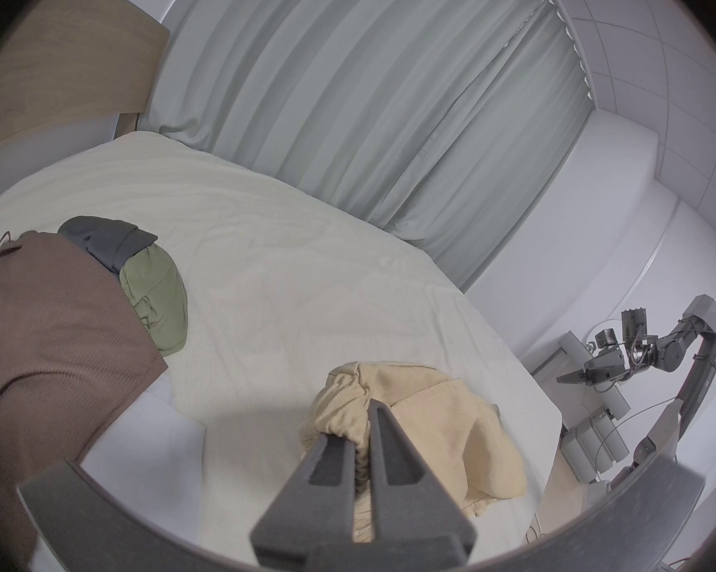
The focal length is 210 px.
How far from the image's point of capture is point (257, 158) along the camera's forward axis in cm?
90.3

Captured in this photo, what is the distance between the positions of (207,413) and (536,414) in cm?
93.3

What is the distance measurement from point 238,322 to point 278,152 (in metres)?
1.003

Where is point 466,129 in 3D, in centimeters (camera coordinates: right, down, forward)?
(68.0, -99.4, 108.4)

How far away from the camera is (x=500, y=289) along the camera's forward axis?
186.9cm

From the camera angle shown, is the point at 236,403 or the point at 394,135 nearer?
the point at 236,403

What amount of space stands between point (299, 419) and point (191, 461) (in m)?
0.123

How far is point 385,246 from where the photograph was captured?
1067 mm

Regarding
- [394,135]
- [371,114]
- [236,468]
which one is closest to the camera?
[236,468]

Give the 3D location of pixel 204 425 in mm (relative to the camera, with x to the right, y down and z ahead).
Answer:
(-148, 133, 155)

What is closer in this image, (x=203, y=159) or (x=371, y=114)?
(x=203, y=159)

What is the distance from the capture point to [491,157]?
124.3 centimetres

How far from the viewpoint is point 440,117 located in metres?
1.015

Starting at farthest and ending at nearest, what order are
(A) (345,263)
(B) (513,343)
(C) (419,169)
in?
1. (B) (513,343)
2. (C) (419,169)
3. (A) (345,263)

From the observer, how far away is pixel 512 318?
1.781 metres

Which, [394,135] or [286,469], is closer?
[286,469]

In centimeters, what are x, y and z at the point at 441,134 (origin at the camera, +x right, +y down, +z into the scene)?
(49.0, -88.9, 105.7)

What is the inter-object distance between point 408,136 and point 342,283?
106.5 cm

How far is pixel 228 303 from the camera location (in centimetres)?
28.5

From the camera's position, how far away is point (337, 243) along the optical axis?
713mm

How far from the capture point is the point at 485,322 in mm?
1069

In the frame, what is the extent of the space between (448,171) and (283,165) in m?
1.011

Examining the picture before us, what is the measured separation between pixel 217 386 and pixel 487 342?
0.942 metres
